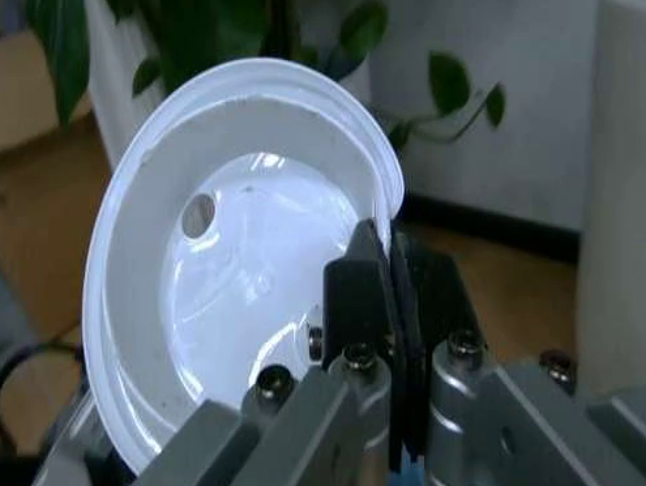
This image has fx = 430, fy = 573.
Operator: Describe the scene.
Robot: A gripper with black fingertips and grey metal parts pinches the edge of a shiny white container with a small silvery disc inside. Behind it are green leafy plants, a pale wall with a dark strip along its base, and a brown surface.
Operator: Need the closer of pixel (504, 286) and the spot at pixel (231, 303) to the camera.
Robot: the spot at pixel (231, 303)
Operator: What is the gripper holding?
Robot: It is gripping the rim of a white plastic container.
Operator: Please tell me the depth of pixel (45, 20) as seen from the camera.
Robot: about 20.9 inches
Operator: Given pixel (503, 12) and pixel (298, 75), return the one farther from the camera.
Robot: pixel (503, 12)
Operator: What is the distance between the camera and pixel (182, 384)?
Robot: about 6.1 inches
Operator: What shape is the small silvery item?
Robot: It is round and looks like a flat disc.
